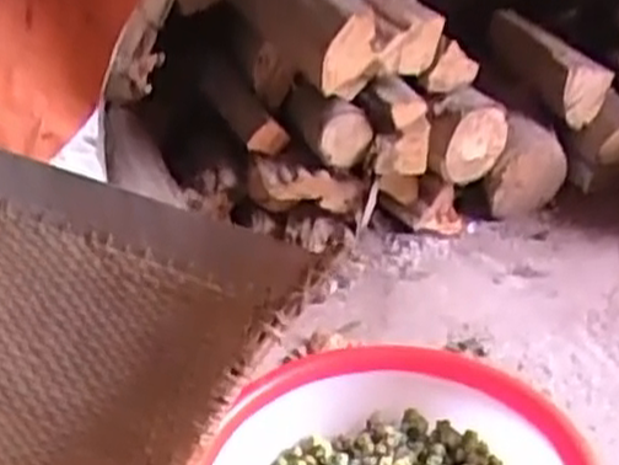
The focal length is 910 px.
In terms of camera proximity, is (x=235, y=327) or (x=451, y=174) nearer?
(x=235, y=327)

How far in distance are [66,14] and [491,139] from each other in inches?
21.82

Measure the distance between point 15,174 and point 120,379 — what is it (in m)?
0.229

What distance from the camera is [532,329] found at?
108.0 cm

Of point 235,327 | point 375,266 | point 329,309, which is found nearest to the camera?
point 235,327

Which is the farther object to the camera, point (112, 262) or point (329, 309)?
point (329, 309)

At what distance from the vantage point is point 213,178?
115.5 cm

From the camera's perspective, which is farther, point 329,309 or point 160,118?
point 160,118

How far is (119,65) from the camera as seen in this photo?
3.503 ft

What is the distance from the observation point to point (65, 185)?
88.4 centimetres

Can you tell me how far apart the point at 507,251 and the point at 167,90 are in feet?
1.638

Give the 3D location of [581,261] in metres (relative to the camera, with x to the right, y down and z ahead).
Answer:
(0.347, 0.038, 1.171)

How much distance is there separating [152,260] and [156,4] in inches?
17.86

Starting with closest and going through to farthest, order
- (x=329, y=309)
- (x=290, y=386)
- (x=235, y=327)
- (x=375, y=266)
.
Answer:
1. (x=235, y=327)
2. (x=290, y=386)
3. (x=329, y=309)
4. (x=375, y=266)

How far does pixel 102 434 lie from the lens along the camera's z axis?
2.752 ft

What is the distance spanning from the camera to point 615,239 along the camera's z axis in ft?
3.926

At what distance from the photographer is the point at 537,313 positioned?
1.101 metres

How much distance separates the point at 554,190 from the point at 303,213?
0.357m

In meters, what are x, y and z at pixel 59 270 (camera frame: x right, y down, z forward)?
(-0.240, 0.036, 0.867)

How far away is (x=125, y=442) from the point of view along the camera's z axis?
84.3cm

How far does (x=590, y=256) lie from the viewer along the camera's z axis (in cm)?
117.5

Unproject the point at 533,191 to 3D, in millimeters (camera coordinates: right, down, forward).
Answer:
(301, -54, 1239)

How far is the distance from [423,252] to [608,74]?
1.119 ft
